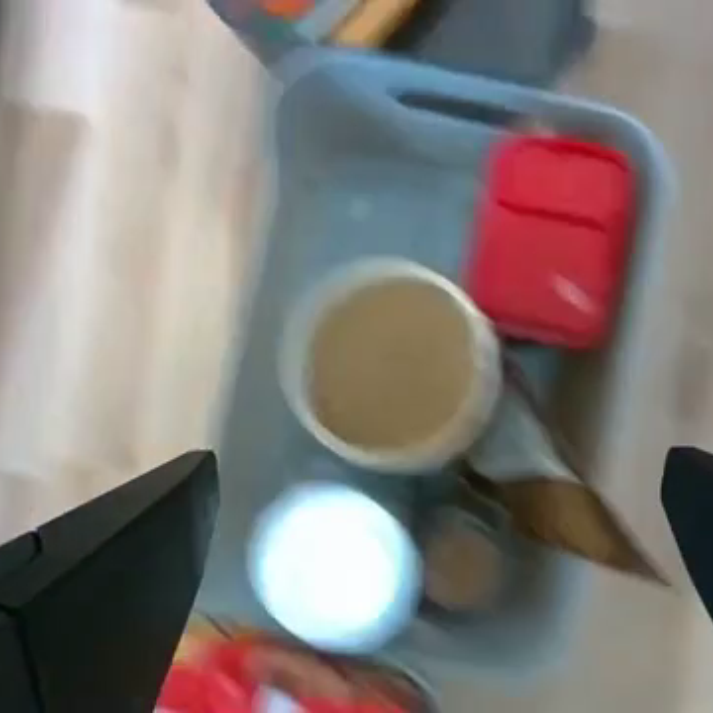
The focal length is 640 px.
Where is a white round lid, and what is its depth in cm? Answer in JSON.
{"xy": [327, 565], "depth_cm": 17.8}
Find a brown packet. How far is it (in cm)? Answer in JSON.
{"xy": [561, 509], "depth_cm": 20.1}
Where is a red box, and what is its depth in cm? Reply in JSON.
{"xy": [547, 234], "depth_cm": 20.5}
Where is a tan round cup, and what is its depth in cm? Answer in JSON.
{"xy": [391, 371], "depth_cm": 17.9}
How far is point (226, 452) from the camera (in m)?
0.290
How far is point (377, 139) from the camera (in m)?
0.271
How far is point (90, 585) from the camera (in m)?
0.070
